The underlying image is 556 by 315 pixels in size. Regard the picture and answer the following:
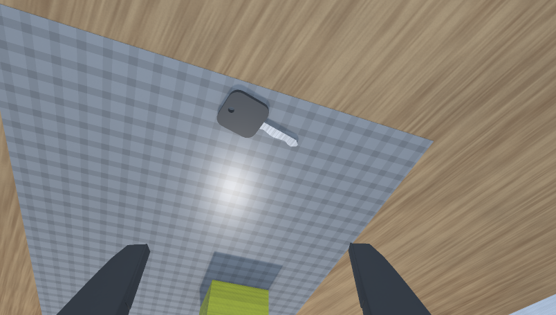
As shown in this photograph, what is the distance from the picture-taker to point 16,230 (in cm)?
26.6

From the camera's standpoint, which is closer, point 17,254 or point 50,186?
point 50,186

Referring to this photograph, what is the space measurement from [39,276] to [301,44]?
1.073ft

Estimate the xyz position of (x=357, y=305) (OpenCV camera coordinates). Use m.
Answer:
(0.086, 0.160, 0.348)

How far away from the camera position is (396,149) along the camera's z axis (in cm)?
21.9

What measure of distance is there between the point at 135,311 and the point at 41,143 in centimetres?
22.5

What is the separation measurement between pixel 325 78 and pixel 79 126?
156 mm

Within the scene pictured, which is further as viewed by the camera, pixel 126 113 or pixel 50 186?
pixel 50 186

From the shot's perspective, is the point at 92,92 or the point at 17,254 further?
the point at 17,254

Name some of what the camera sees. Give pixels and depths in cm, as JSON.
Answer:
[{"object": "key", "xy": [249, 117], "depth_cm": 19.8}]

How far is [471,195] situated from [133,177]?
0.25 metres

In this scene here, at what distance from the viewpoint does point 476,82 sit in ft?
0.62

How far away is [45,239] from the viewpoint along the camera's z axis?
0.895 ft

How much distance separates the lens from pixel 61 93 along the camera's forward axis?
0.623 feet

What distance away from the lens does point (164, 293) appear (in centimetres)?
32.9

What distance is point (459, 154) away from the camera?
0.22 metres

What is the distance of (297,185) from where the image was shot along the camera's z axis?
0.782 feet

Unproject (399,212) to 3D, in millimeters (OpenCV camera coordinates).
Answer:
(97, 44, 258)
